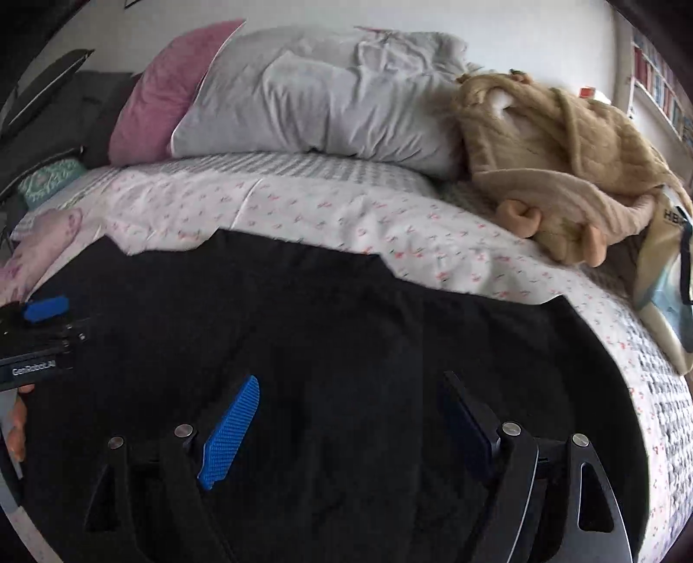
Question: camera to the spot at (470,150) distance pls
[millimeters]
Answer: Approx. 508 mm

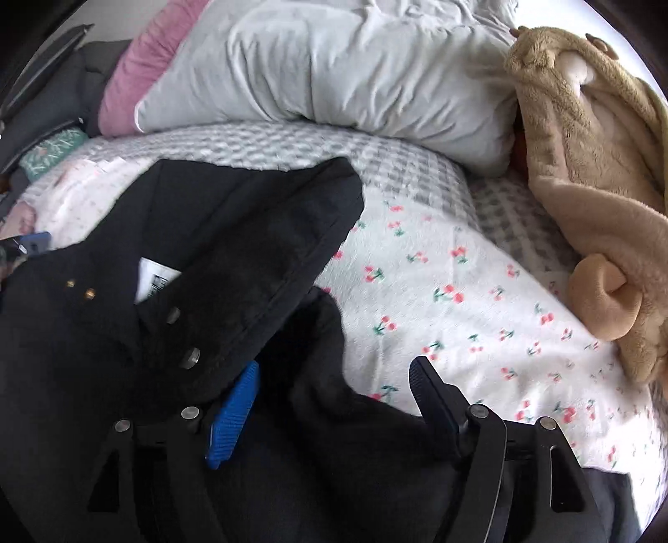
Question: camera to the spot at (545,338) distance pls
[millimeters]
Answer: Approx. 123 mm

